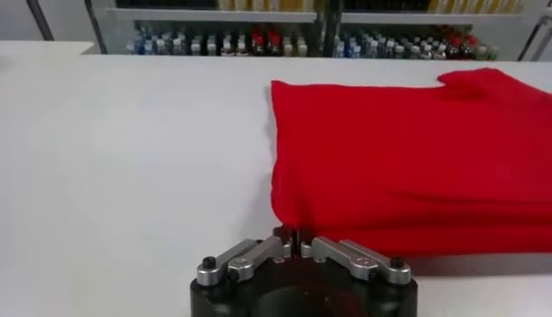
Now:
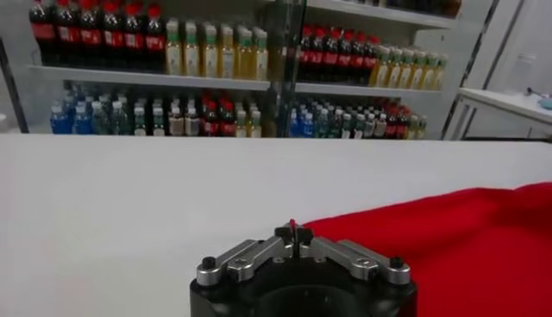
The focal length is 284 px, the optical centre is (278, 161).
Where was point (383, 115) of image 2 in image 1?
[442, 47]
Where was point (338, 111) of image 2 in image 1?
[390, 43]
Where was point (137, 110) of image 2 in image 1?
[194, 46]
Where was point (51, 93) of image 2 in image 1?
[125, 33]
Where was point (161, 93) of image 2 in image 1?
[216, 31]
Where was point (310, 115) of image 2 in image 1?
[358, 48]
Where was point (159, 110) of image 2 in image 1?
[213, 46]
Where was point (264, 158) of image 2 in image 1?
[282, 72]
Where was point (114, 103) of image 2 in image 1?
[174, 41]
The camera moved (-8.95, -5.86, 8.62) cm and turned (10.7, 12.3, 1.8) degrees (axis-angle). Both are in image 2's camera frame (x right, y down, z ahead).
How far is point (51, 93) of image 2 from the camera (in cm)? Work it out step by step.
In image 1: (125, 33)
Lens distortion: small
With the camera's turn undone = (125, 33) rotated by (-10.7, -12.3, -1.8) degrees = (45, 85)
Shift in y = 85 - 93 = -8 px, too small to triangulate
Depth by eye ≈ 108.1 cm
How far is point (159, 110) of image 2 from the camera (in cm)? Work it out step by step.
In image 1: (213, 46)
Lens distortion: small
With the camera's turn undone = (213, 46) rotated by (-10.7, -12.3, -1.8) degrees = (147, 101)
Shift in x = 147 - 159 = -12 px
Pixels from centre = 147 - 278 = -131 px
Depth = (focal length × move right - pixels from centre × move ahead) / shift = (284 × (-8.95) - (-131) × 8.62) / (-12) = (-2541.8 - (-1129.22)) / (-12) = -1412.58 / (-12) = 117.7 cm
